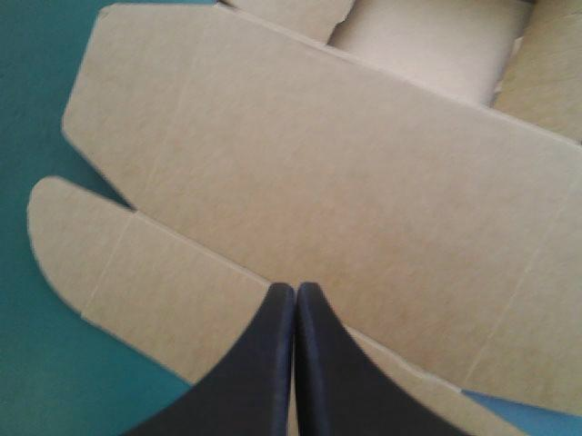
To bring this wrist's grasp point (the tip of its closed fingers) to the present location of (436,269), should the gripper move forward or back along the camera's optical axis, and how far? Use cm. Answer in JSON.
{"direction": "forward", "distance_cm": 9.2}

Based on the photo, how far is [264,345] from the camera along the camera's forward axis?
86 millimetres

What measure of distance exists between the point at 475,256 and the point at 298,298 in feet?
0.437

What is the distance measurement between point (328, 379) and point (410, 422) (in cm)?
1.6

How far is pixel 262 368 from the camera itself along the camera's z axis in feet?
0.257

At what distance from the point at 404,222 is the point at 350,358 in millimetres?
142

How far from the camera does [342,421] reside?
2.43 inches

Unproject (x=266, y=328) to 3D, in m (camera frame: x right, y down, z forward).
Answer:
(-0.005, 0.027, 0.093)

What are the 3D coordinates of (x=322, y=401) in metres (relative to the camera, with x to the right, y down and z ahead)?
(0.005, 0.031, 0.068)

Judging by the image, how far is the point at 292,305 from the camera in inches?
4.07

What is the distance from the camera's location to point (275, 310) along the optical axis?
100mm

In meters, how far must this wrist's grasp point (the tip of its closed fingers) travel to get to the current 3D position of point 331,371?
0.045

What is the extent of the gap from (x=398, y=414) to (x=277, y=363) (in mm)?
24

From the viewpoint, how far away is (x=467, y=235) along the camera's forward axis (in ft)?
0.694

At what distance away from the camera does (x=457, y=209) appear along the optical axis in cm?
21.2

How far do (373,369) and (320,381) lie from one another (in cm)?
1.1

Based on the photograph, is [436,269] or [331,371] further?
[436,269]

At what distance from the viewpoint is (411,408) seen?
0.219 feet

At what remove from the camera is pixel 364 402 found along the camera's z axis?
6.8 cm

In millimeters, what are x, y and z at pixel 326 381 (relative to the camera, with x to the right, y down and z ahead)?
(6, 30, 74)
